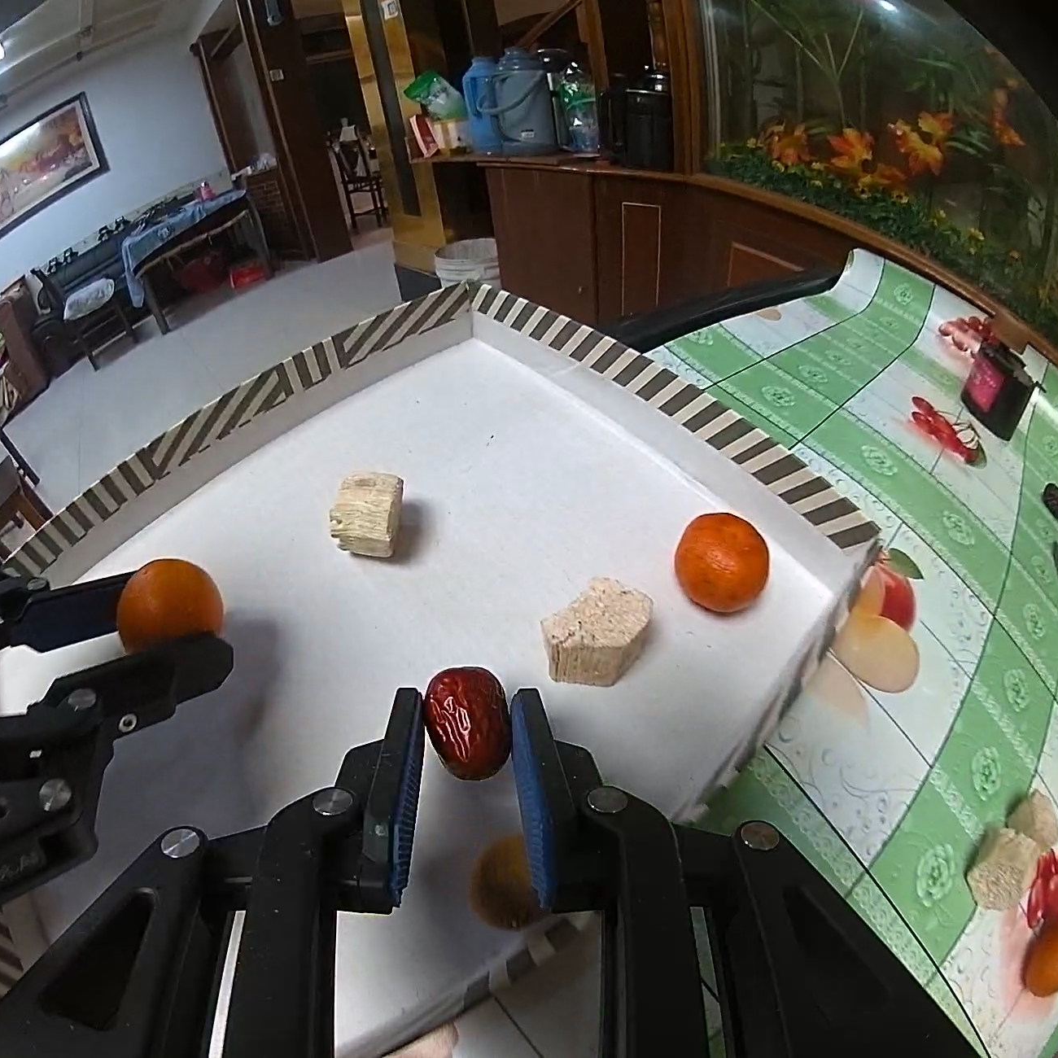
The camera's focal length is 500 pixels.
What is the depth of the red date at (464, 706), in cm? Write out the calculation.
True size ≈ 2.8 cm
Opposite edges: (461, 666), (472, 780)
Size in pixels = √((472 - 461)² + (780 - 666)²) = 115 px
Distance = focal length · true size / size in pixels = 500 · 2.8 / 115 = 12.2 cm
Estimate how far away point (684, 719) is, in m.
0.14
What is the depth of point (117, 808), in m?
0.13
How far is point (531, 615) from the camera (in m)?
0.16
